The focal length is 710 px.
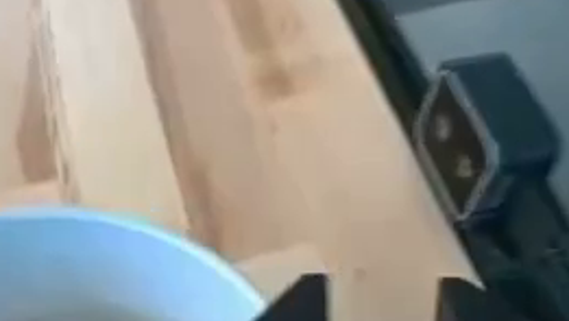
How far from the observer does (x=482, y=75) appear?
243 mm

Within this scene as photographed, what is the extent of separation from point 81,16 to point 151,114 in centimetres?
7.4

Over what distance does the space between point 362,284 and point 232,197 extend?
0.063 meters

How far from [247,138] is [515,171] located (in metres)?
0.117

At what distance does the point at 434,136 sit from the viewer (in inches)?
10.43

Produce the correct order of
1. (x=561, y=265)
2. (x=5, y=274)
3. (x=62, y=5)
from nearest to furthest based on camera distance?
(x=5, y=274)
(x=561, y=265)
(x=62, y=5)

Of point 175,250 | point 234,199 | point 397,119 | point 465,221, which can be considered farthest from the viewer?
point 397,119

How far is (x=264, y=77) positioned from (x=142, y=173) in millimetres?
72

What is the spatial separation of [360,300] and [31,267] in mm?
116

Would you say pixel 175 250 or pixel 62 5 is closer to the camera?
pixel 175 250

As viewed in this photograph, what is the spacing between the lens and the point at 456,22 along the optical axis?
177.3 centimetres

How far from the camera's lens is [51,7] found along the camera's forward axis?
35.1 cm

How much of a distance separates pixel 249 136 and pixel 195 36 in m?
0.067

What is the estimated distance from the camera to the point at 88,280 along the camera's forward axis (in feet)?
0.626

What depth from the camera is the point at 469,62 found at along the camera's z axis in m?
0.247

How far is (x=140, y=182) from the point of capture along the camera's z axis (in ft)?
0.943

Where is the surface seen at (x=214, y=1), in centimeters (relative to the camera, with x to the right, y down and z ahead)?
(-3.4, -7.8, 35.4)

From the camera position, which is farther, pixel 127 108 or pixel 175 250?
pixel 127 108

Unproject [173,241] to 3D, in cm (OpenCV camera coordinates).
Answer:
(-2.6, 2.0, 17.2)

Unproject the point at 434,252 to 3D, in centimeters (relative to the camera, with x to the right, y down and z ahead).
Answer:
(5.8, 3.5, 26.5)

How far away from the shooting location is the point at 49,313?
199 millimetres

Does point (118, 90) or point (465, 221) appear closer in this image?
point (465, 221)

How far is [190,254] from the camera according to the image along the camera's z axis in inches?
6.66
